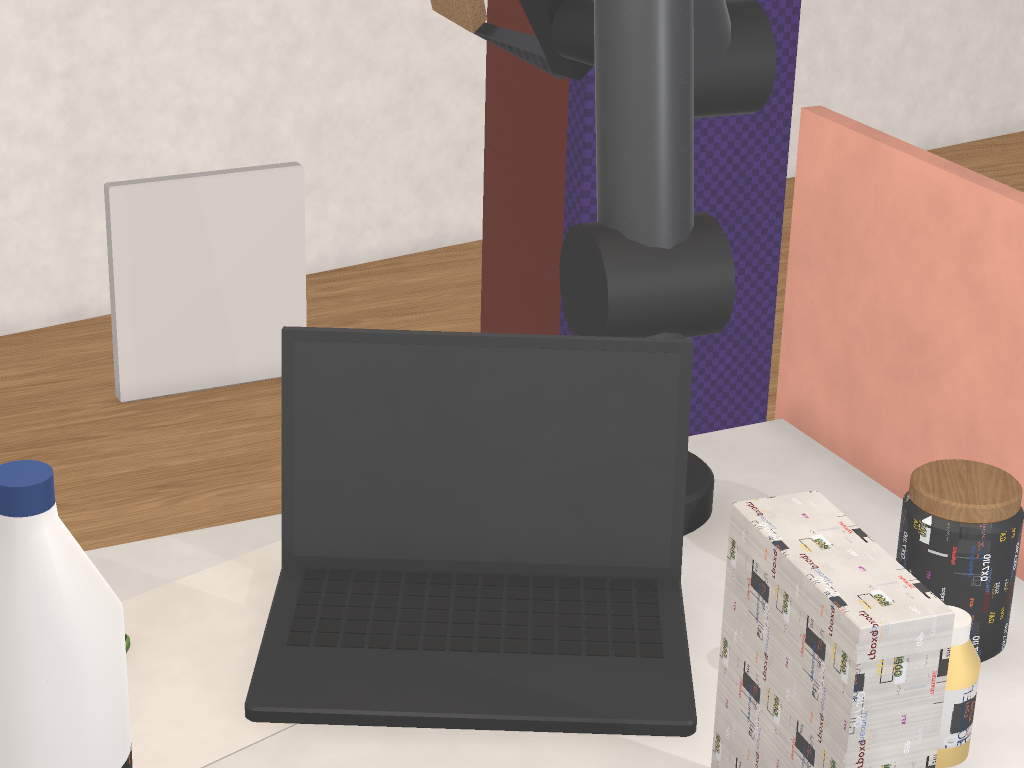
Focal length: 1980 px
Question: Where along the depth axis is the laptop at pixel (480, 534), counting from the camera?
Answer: About 1.48 m

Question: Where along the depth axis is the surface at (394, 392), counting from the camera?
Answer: About 1.45 m

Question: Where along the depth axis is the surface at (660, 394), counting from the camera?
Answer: About 1.45 m

